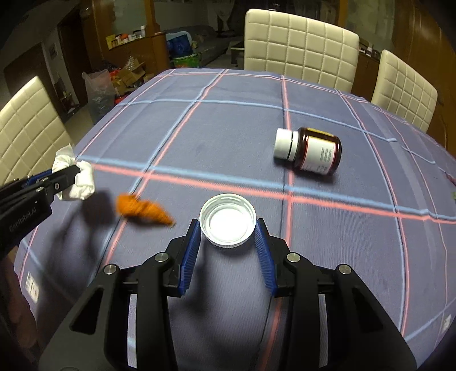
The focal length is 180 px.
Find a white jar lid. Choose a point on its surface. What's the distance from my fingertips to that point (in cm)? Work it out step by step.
Where the fingertips would meet: at (229, 231), depth ≈ 12.9 cm
White jar lid: at (227, 219), depth ≈ 12.2 cm
Forward = object depth - fingertip depth = 12.2 - 12.9 = -0.7 cm
Right of the fingertips ≈ -0.1 cm
Down from the fingertips ≈ -1.1 cm
Total distance = √(forward² + right² + down²) = √((-0.7)² + (-0.1)² + (-1.1)²) = 1.3 cm
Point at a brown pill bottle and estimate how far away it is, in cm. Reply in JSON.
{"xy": [309, 150], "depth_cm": 14.8}
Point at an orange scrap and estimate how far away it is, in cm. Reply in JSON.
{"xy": [144, 213], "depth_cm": 13.0}
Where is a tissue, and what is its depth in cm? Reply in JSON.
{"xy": [86, 183], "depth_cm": 11.3}
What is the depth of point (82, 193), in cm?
10.9
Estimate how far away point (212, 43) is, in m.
3.101
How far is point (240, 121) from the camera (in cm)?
23.5
